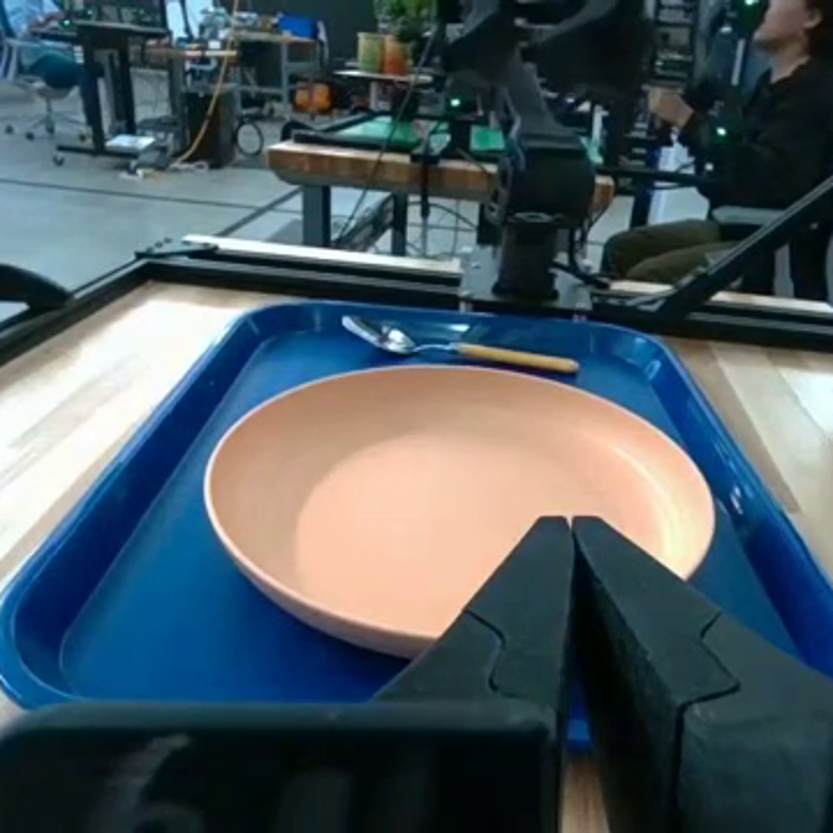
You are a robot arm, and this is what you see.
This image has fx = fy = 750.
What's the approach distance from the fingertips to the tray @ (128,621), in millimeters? 166 millimeters
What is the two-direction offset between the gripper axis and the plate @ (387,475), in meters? 0.080 meters left, 0.121 meters down
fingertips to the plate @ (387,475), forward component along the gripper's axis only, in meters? 0.299 meters
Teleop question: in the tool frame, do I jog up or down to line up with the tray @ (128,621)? Down
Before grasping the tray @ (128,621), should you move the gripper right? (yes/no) No
